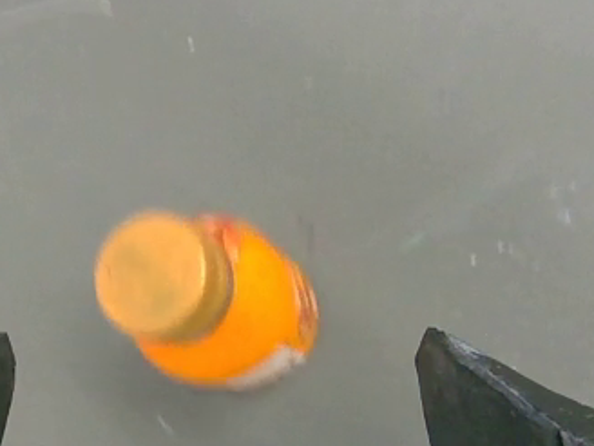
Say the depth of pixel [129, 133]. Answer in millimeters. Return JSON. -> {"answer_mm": 364}
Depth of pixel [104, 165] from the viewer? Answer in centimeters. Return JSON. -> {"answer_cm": 36.3}
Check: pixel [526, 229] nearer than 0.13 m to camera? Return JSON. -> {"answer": false}
